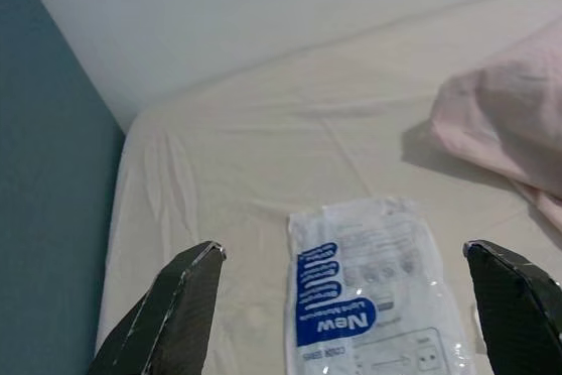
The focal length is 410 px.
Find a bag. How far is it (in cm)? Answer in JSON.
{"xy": [374, 325], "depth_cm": 42.2}
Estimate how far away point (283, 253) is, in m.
0.525
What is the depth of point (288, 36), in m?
0.827
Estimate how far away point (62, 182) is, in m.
0.555
